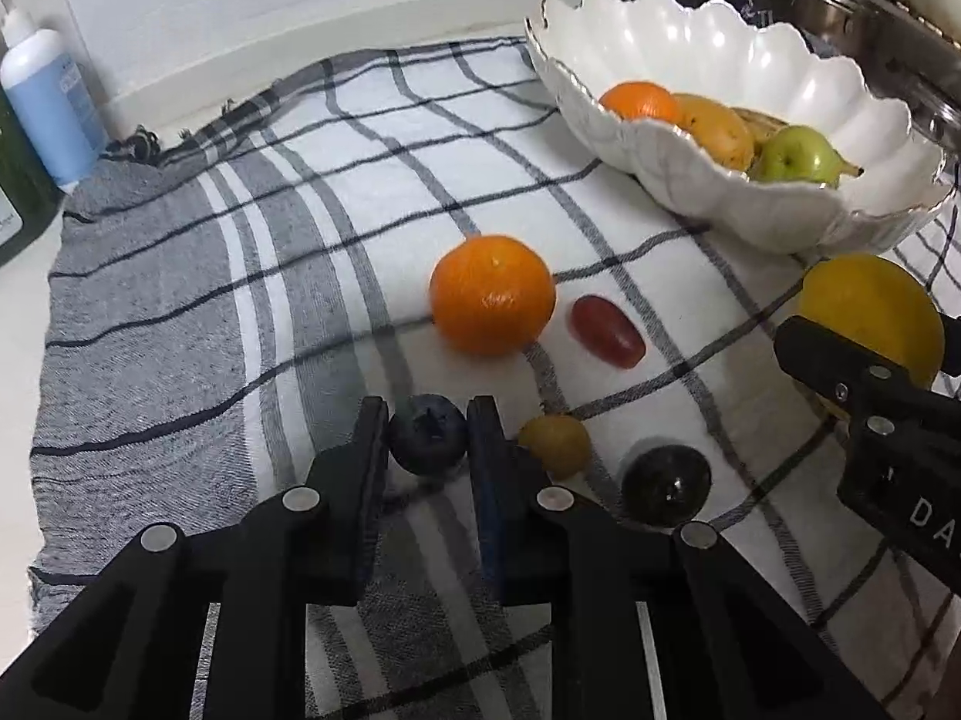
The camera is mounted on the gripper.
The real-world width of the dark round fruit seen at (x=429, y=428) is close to two centimetres.
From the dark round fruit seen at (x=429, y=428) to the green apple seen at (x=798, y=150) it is twenty-three centimetres.
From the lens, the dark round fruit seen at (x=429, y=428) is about twelve centimetres away.
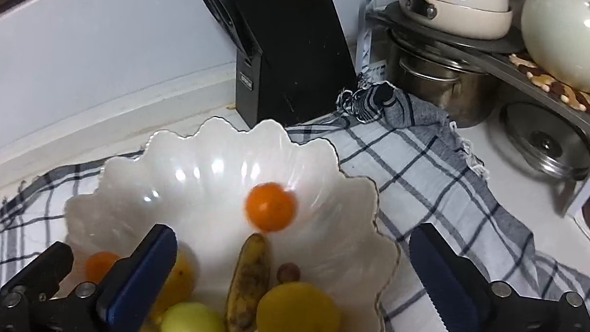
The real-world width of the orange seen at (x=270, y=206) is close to five centimetres.
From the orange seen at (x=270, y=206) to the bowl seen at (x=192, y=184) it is ten centimetres.
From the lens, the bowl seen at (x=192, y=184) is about thirty centimetres away.
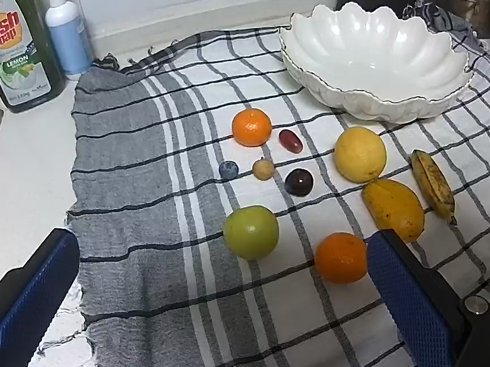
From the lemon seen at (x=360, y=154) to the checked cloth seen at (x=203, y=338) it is twenty-three centimetres.
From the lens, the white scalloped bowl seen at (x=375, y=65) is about fifty-two centimetres away.
